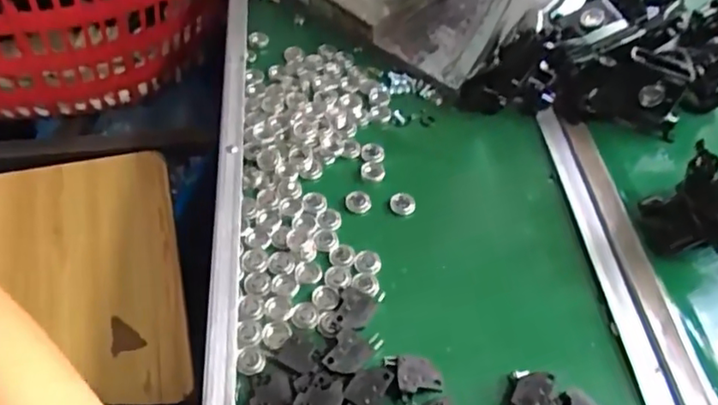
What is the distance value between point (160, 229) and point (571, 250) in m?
0.471

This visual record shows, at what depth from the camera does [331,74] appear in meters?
0.542

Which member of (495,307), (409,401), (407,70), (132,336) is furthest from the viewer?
(132,336)

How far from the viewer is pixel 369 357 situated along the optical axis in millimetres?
373

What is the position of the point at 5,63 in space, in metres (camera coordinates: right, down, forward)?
(-0.400, -0.158, 0.687)

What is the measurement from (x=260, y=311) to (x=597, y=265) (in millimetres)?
238

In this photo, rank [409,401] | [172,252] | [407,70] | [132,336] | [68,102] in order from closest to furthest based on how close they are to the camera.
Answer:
[409,401]
[407,70]
[132,336]
[172,252]
[68,102]

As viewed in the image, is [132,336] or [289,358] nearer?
[289,358]

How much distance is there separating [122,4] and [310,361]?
0.501 metres

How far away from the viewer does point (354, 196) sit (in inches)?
17.98

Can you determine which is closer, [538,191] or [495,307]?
[495,307]

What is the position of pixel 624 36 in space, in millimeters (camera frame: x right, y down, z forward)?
(223, -139, 510)

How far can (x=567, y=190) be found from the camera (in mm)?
471

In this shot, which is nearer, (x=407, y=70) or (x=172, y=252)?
(x=407, y=70)

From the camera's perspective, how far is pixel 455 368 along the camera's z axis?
381 mm

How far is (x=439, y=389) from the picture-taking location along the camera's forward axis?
36.4 centimetres

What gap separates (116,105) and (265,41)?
333mm

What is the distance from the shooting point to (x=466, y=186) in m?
0.472

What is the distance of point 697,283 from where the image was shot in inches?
17.00

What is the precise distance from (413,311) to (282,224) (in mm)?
113

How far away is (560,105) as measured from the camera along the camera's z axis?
0.518 metres

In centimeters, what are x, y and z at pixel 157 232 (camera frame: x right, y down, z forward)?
(-23.5, 3.4, 70.6)

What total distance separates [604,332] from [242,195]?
0.269m
